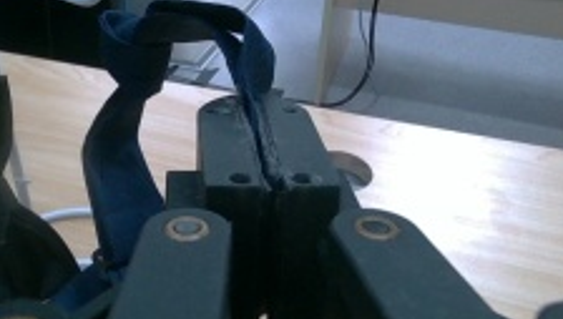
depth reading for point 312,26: 2.170 metres
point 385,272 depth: 0.067 metres
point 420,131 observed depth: 0.480 metres
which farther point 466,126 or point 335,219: Point 466,126
